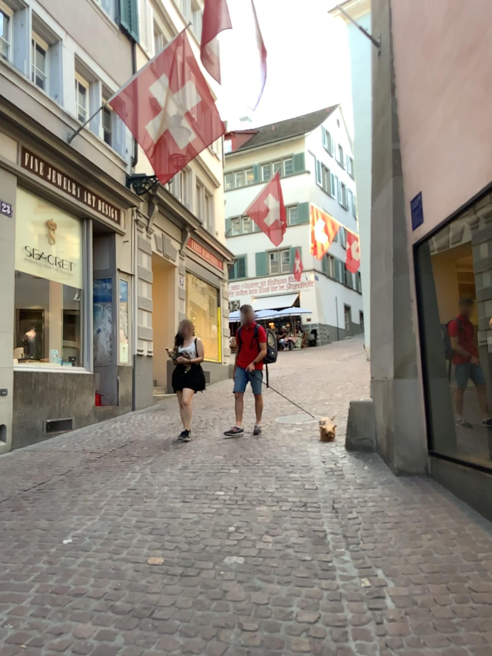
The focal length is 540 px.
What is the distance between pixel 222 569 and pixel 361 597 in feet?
2.43

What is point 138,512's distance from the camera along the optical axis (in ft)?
12.5

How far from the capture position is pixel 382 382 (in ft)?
16.2

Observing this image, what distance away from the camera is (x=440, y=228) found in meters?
4.20

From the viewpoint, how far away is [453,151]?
3.85 metres

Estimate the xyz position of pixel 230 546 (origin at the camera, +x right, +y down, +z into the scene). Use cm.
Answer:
(-8, 133, 320)

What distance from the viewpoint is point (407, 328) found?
189 inches

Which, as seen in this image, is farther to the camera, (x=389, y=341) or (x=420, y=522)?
(x=389, y=341)

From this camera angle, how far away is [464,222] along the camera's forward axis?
13.4 feet

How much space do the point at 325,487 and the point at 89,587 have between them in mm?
2136

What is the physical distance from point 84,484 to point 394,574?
2.71 meters

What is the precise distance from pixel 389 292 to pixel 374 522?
7.09ft

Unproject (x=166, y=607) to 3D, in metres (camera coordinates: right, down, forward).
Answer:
(-0.36, 1.33, 2.51)

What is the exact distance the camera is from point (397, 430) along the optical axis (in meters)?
4.80

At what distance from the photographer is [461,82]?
368cm

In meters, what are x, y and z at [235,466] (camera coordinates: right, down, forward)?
(-0.08, 1.34, 5.00)

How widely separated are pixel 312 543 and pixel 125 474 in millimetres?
2134

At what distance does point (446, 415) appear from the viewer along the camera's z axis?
182 inches

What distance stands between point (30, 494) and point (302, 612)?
8.80ft
